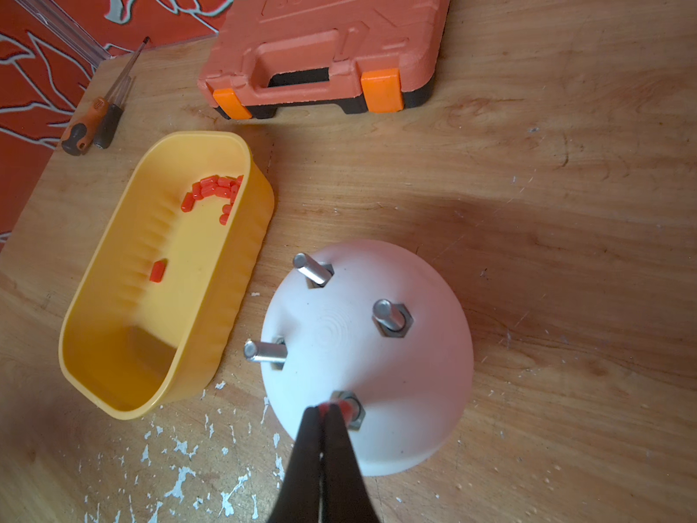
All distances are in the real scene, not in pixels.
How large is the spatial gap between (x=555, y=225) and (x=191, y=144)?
1.123ft

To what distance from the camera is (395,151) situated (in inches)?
11.25

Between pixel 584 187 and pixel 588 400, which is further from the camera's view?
pixel 584 187

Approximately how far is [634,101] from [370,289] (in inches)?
10.22

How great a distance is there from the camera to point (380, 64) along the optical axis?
9.95 inches

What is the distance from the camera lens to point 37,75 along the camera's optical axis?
1.744ft

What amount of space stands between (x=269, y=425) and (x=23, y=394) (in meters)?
0.381

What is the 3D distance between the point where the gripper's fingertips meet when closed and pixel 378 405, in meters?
0.026

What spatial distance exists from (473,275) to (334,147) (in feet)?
0.598

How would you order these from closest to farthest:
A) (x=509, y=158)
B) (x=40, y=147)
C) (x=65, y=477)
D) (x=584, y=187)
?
(x=584, y=187) < (x=509, y=158) < (x=65, y=477) < (x=40, y=147)

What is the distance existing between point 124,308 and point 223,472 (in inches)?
7.86

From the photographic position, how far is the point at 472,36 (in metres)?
0.298

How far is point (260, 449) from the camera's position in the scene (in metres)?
0.241

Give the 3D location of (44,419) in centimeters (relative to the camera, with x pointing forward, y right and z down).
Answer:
(32.8, -37.2, 18.0)

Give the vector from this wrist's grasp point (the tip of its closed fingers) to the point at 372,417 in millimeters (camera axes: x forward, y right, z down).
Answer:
(17, 16, 6)

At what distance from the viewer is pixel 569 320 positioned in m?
0.207

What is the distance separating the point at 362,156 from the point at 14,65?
736 millimetres

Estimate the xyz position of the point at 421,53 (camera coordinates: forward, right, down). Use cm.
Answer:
(24.0, 5.8, -15.7)

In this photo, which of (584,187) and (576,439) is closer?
(576,439)

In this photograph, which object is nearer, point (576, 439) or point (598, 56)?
point (576, 439)

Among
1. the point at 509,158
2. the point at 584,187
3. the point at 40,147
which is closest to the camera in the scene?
the point at 584,187

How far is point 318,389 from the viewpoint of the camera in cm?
11.7

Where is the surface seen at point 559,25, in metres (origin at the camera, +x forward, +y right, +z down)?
(0.273, 0.185, -0.195)

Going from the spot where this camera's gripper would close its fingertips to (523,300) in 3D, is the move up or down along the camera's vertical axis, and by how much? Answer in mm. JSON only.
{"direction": "up", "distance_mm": 23}

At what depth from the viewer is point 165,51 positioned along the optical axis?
0.503 m

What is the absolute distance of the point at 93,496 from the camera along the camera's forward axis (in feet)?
0.904

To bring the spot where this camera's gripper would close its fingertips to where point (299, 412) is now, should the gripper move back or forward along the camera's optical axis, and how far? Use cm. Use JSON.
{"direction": "forward", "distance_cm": 2.5}
